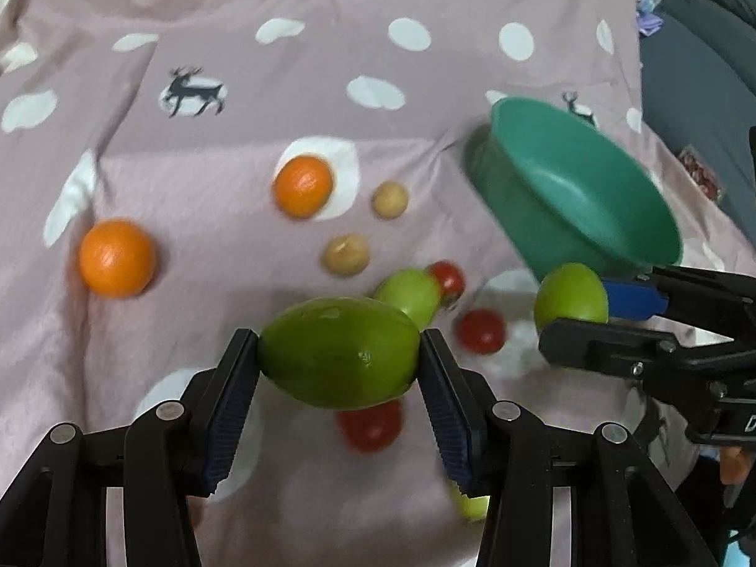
Of the bedspread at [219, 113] and the long green fruit, the one farther from the camera is the bedspread.
Physically, the long green fruit is about 1.9 in in length.
From the long green fruit at [340, 353] to the bedspread it is 11.5 in.
